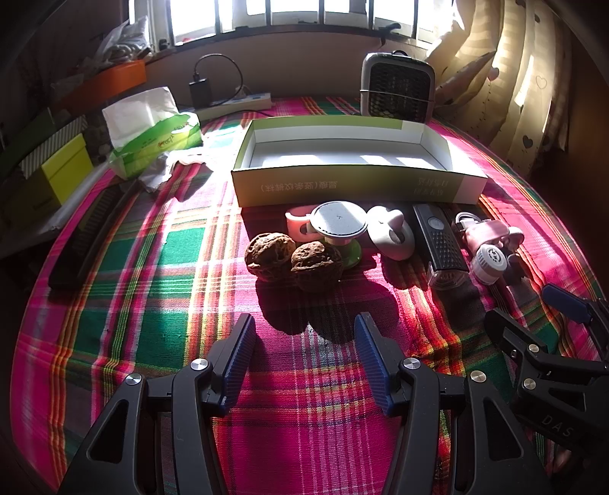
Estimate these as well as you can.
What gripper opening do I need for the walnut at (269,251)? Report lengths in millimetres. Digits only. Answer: 27
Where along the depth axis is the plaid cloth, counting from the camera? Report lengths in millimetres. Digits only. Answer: 142
